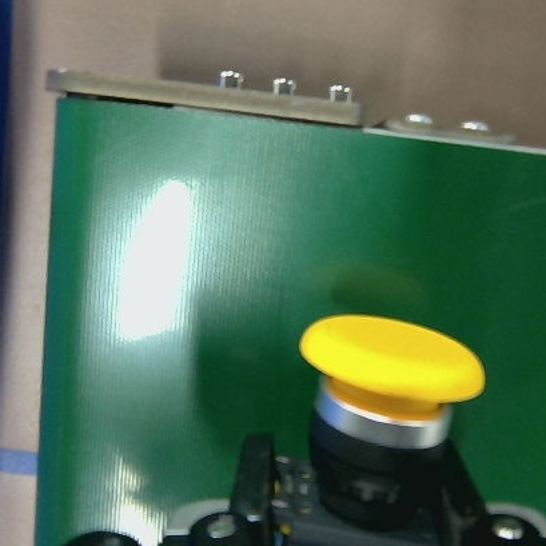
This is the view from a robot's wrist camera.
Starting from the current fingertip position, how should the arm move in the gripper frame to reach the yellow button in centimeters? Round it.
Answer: 1 cm right, 3 cm up and 1 cm back.
